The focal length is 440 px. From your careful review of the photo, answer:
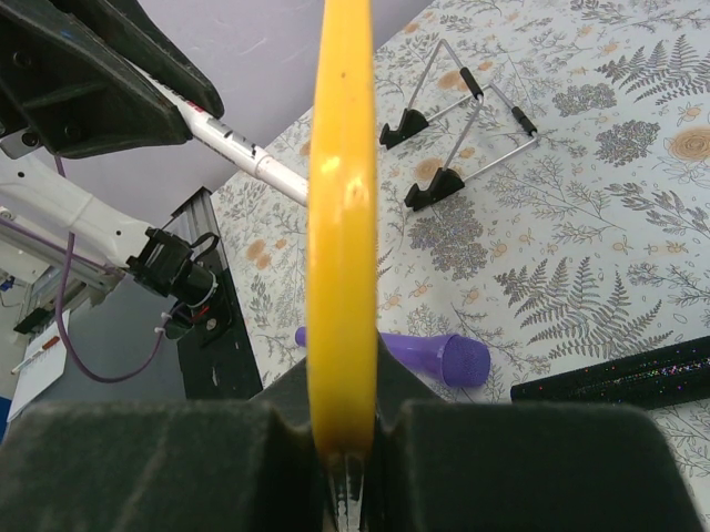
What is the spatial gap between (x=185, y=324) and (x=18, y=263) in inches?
26.52

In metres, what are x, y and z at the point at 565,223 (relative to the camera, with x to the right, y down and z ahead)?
(0.212, -0.048, 0.438)

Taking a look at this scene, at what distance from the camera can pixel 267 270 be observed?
2.164 ft

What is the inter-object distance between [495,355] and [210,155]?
71.5cm

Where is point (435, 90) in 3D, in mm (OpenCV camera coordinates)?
(124, -280, 673)

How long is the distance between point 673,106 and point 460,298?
0.959 feet

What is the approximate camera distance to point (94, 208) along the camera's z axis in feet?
1.794

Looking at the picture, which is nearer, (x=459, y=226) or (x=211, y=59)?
(x=459, y=226)

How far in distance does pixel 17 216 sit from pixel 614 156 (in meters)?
0.979

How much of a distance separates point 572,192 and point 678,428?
0.242 m

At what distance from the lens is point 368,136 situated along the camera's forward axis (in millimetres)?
61

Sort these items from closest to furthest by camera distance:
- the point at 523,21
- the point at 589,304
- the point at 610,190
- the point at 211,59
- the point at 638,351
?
the point at 638,351 < the point at 589,304 < the point at 610,190 < the point at 523,21 < the point at 211,59

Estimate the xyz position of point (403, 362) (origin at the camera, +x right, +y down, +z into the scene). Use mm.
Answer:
(46, 89, 420)

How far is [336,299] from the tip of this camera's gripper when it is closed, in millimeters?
94

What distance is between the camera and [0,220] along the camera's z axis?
0.773m

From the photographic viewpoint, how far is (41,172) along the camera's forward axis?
504mm

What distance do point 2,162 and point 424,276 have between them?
48.5 cm

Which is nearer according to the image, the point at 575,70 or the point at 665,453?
the point at 665,453

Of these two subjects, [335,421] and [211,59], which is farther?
[211,59]

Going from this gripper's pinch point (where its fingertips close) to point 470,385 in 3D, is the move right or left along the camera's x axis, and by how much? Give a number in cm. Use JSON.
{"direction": "right", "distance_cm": 10.5}

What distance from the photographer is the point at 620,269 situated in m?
0.385

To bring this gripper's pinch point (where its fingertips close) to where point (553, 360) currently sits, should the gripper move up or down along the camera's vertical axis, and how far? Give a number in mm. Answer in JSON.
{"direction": "down", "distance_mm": 59}

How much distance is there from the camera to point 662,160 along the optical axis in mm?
417

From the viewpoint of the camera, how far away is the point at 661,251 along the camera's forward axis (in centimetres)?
37.5

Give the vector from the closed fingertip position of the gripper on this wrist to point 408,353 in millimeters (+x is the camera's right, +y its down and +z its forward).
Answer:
(52, 59, 264)

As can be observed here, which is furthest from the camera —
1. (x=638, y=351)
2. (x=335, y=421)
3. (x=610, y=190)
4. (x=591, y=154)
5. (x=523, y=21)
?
(x=523, y=21)

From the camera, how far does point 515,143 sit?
0.529 meters
